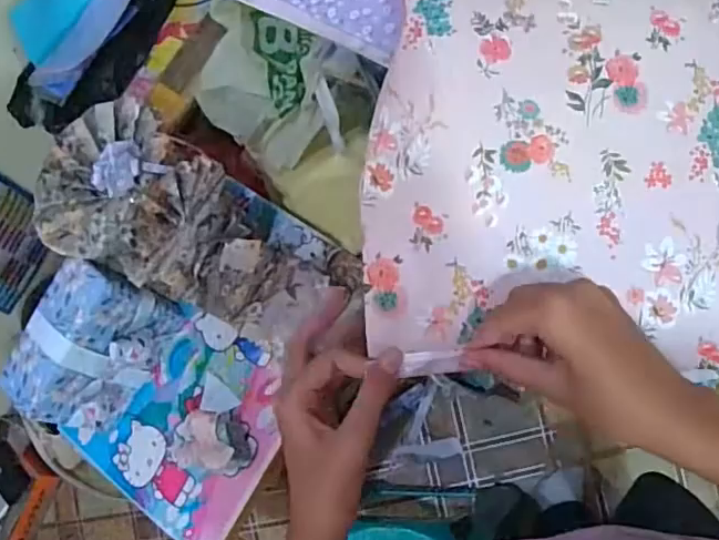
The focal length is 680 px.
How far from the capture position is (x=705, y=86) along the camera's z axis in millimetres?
369

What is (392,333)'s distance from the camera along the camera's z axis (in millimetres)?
414

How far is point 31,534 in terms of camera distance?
1.532 meters

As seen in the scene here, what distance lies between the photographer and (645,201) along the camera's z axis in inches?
15.12

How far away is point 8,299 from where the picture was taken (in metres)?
1.483

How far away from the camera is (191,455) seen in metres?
0.917

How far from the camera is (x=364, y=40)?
0.530 meters

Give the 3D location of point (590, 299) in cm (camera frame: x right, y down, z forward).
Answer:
(11.5, 1.4, 32.8)

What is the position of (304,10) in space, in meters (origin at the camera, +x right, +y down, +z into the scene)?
(-0.055, -0.220, 0.552)

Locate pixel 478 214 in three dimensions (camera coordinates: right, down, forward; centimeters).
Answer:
(7.0, -3.3, 40.1)

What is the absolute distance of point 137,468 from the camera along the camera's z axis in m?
0.997

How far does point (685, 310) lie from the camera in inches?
14.90
